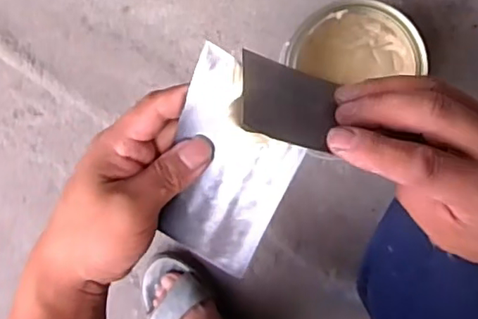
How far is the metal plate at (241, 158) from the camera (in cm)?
33.6
